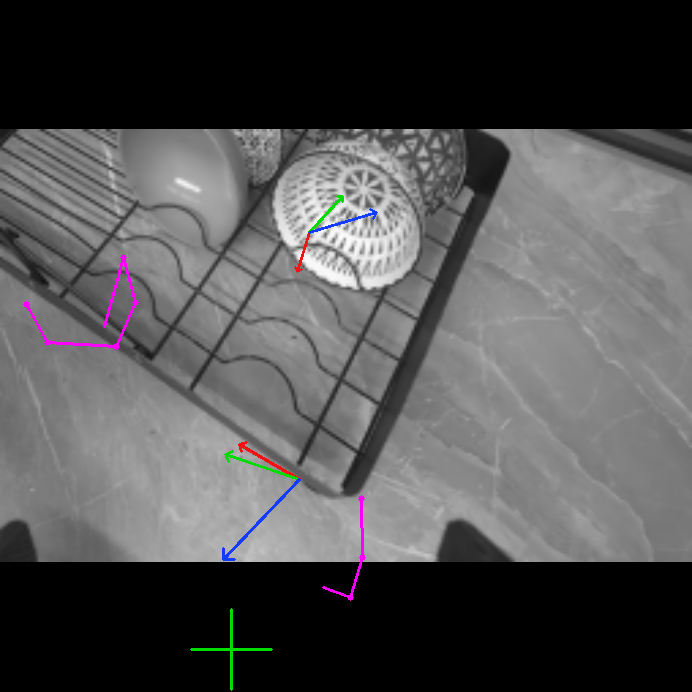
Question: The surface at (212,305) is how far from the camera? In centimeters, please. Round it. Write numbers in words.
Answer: Thirty-two centimetres

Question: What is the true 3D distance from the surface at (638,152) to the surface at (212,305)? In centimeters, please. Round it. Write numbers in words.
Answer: Forty-seven centimetres

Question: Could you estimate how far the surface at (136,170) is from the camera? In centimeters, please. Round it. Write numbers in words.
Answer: Twenty-nine centimetres

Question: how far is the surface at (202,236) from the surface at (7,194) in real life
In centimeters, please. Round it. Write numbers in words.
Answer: Eighteen centimetres

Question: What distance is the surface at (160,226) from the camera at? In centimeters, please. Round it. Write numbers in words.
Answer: Thirty-three centimetres

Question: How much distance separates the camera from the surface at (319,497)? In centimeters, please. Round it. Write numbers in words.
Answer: Thirty centimetres

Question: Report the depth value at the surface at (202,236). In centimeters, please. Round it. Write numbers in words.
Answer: Thirty-one centimetres

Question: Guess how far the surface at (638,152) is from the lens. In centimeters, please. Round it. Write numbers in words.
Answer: Forty-nine centimetres

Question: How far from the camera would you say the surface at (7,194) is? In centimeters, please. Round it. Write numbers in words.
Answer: Twenty-eight centimetres

